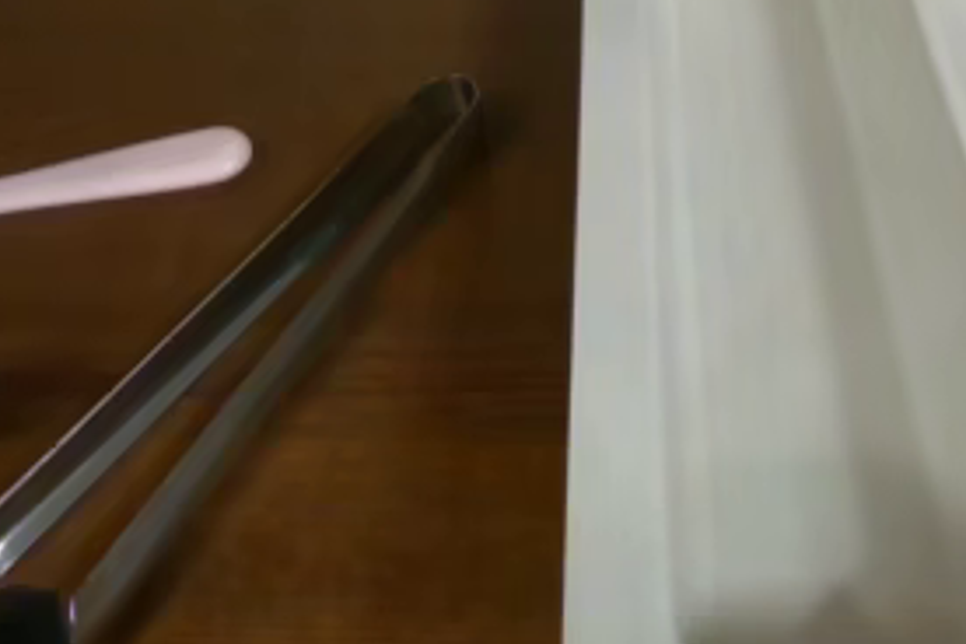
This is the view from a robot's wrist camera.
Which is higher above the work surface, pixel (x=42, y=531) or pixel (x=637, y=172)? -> Pixel (x=637, y=172).
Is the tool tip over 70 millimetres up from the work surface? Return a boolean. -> True.
